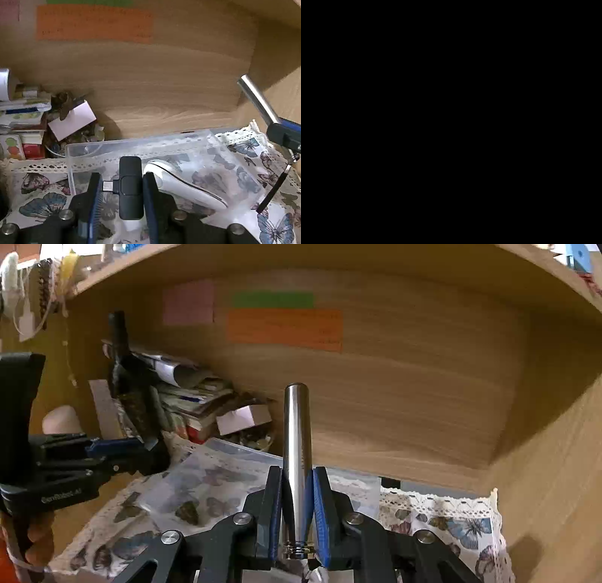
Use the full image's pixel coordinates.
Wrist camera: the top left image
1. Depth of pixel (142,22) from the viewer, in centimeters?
31.5 cm.
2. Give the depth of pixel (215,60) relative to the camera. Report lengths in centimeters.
Looks like 42.6 cm.
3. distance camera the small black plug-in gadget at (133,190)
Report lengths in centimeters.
11.4 cm, roughly.
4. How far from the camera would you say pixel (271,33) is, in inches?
That's 15.3 in.
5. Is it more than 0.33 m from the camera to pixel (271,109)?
no
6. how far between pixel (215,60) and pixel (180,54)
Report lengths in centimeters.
Roughly 10.2 cm.
